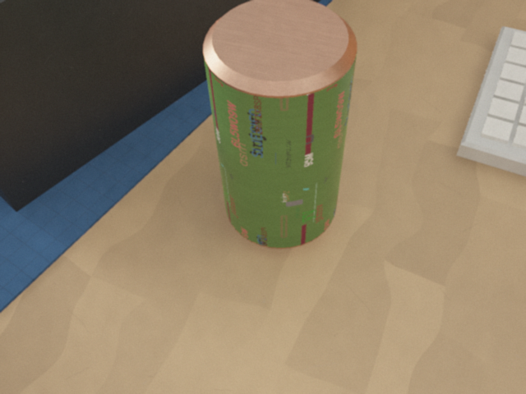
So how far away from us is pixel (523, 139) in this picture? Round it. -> approximately 33 centimeters
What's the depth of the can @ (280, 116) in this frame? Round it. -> approximately 22 centimeters
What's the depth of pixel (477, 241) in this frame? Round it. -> approximately 31 centimeters
